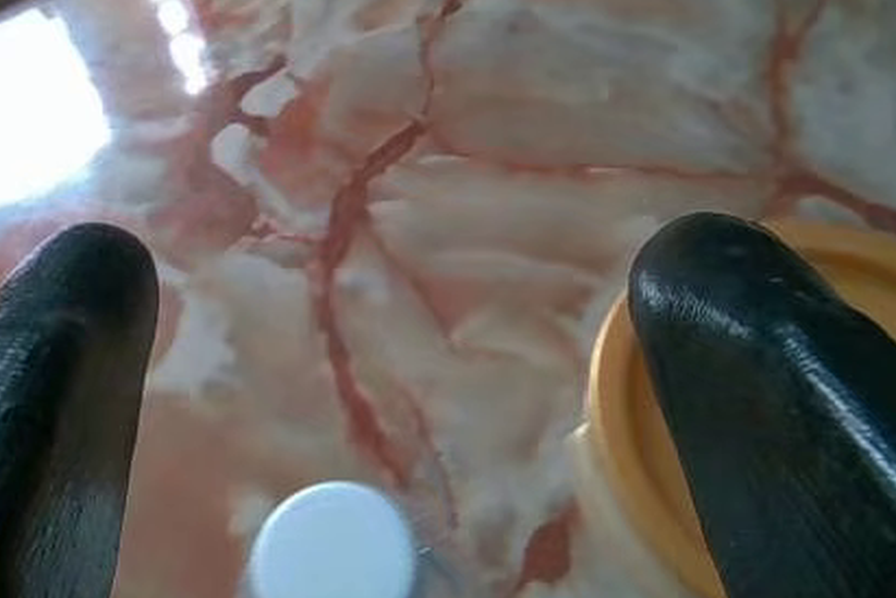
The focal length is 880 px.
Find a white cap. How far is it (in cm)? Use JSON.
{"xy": [332, 570], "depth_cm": 15.1}
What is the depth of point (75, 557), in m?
0.07
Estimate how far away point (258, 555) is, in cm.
15.3
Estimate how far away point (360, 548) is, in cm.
15.2
